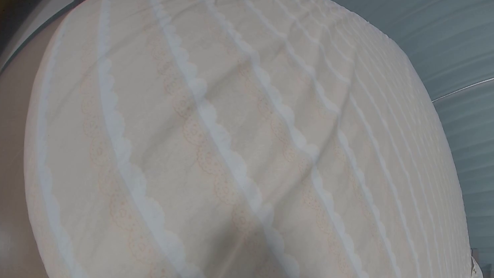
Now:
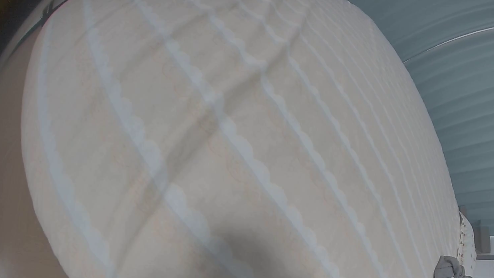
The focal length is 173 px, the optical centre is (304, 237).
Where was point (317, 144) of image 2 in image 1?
[357, 245]
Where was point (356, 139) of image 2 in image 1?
[391, 226]
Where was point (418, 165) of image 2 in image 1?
[441, 227]
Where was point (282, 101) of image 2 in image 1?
[329, 199]
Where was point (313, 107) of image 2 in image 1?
[358, 199]
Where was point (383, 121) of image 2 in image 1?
[416, 191]
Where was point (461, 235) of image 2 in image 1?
out of view
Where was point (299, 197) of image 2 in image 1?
out of view
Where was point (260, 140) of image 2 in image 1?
[306, 256]
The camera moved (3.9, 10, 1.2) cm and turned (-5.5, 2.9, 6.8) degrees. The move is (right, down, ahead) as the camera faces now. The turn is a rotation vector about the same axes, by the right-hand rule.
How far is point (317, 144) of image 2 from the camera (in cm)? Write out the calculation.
Same point in image 1: (357, 245)
Lens distortion: too large to triangulate
Depth by eye ≈ 20.3 cm
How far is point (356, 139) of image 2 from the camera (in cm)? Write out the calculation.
Same point in image 1: (391, 226)
Lens distortion: too large to triangulate
Depth by eye ≈ 25.3 cm
